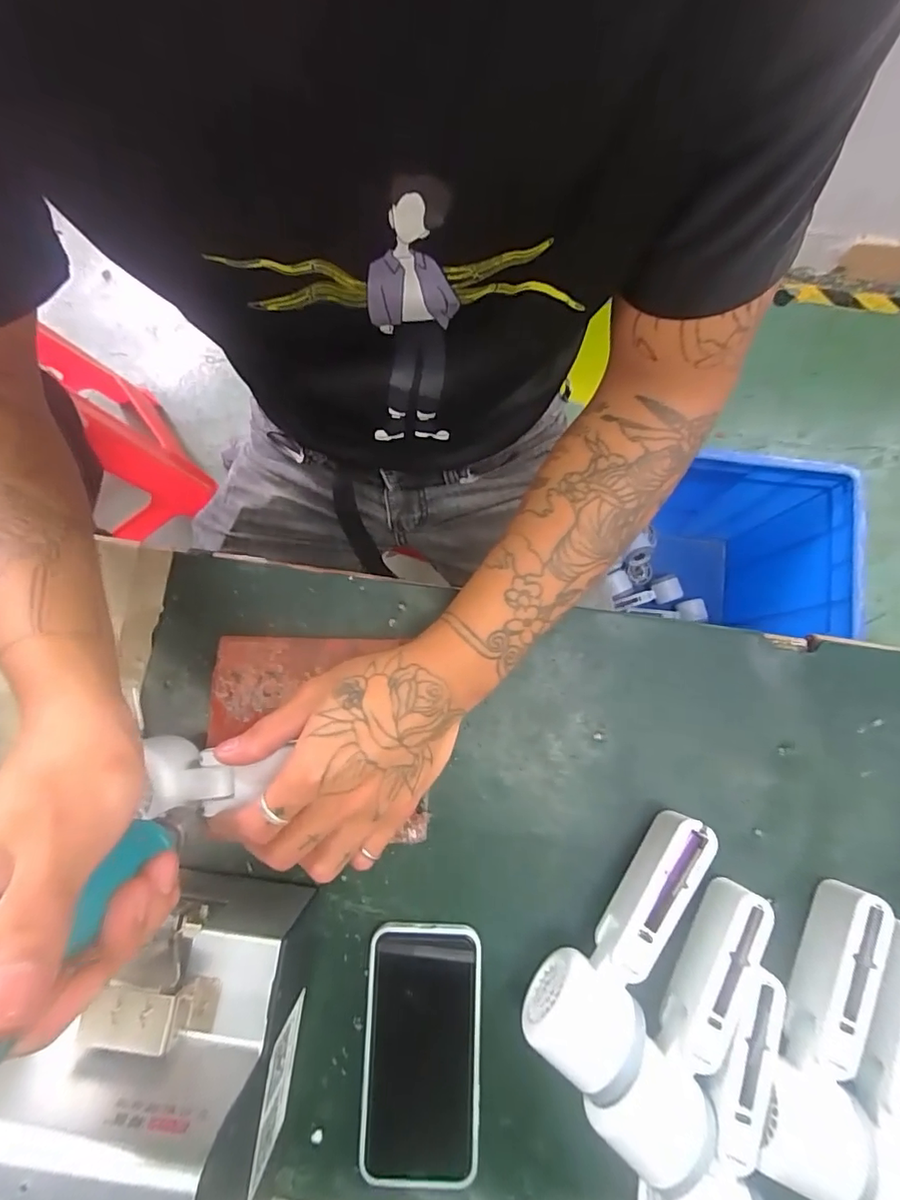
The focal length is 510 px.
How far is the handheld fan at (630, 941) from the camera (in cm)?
32.8
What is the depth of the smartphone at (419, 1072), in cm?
33.4
